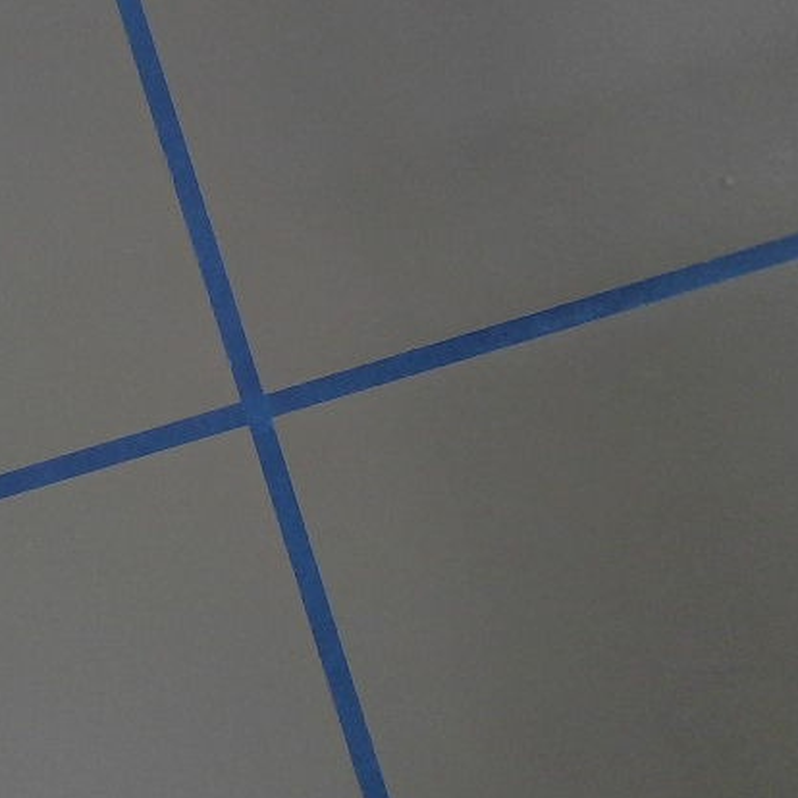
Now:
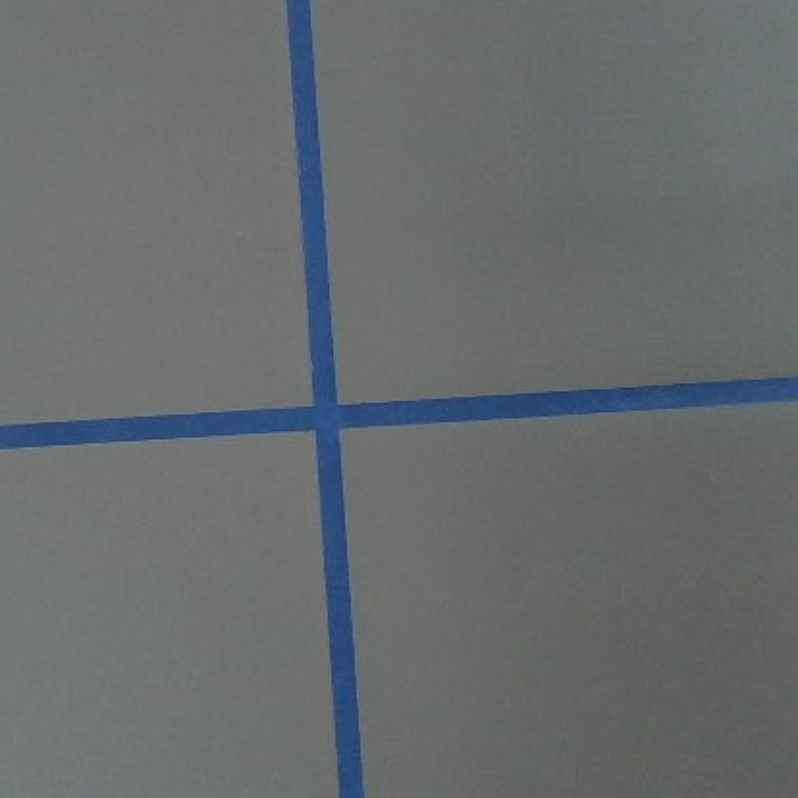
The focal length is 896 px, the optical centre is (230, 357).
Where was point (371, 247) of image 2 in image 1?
[260, 232]
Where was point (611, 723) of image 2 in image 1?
[607, 644]
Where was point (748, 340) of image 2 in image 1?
[655, 233]
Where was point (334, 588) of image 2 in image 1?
[303, 576]
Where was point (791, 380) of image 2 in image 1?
[707, 263]
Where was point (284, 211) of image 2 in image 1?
[167, 217]
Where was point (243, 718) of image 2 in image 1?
[245, 722]
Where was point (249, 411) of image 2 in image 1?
[180, 422]
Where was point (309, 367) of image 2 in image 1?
[228, 364]
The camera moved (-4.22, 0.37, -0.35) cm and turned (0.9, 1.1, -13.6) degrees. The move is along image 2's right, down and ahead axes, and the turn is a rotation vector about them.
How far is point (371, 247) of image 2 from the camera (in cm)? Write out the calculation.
Match in image 1: (260, 232)
Lens distortion: small
Without the rotation = (260, 232) rotated by (-0.9, -1.1, 13.6) degrees = (270, 255)
Shift in x = 270 - 371 = -101 px
Pixels from centre = 270 - 230 = 40 px
Depth = (focal length * move right - pixels from centre * move ahead) / shift = (896 * (-4.22) - 40 * (-0.35)) / (-101) = (-3781.12 - (-14)) / (-101) = -3767.12 / (-101) = 37.3 cm
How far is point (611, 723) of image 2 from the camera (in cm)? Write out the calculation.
Match in image 1: (607, 644)
Lens distortion: small
Without the rotation = (607, 644) rotated by (-0.9, -1.1, 13.6) degrees = (510, 736)
Shift in x = 510 - 611 = -101 px
Pixels from centre = 510 - 230 = 280 px
Depth = (focal length * move right - pixels from centre * move ahead) / shift = (896 * (-4.22) - 280 * (-0.35)) / (-101) = (-3781.12 - (-98)) / (-101) = -3683.12 / (-101) = 36.5 cm
